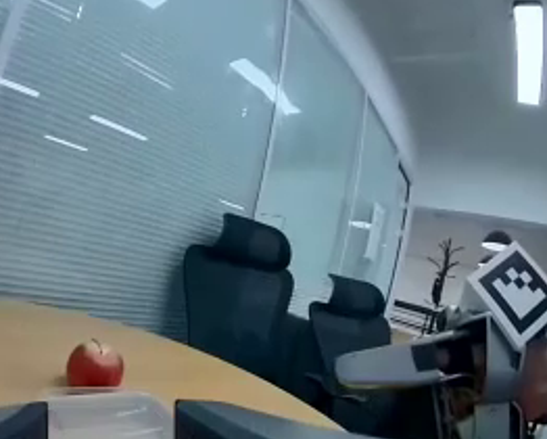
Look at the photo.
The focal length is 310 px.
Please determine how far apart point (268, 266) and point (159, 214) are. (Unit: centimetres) 51.7 centimetres
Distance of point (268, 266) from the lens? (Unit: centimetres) 133.6 centimetres
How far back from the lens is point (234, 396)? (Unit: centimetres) 55.8 centimetres
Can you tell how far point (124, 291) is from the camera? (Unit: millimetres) 927 millimetres
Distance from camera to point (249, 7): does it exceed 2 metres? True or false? False
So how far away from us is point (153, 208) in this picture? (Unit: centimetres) 100.3 centimetres
